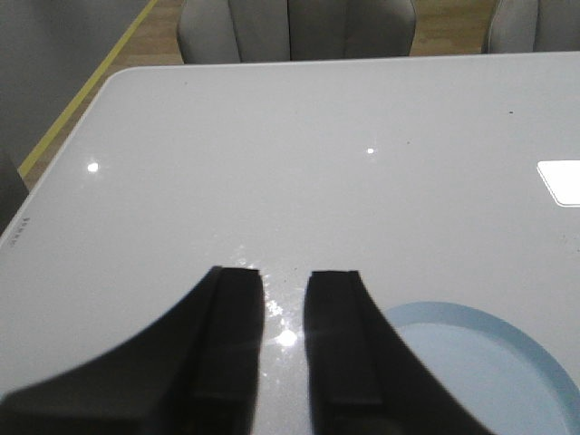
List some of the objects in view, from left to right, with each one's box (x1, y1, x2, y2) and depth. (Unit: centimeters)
1. gray chair: [0, 149, 28, 235], 67.8 cm
2. gray chair: [178, 0, 416, 63], 92.0 cm
3. light blue plate: [385, 302, 580, 435], 35.3 cm
4. gray chair: [482, 0, 580, 53], 83.6 cm

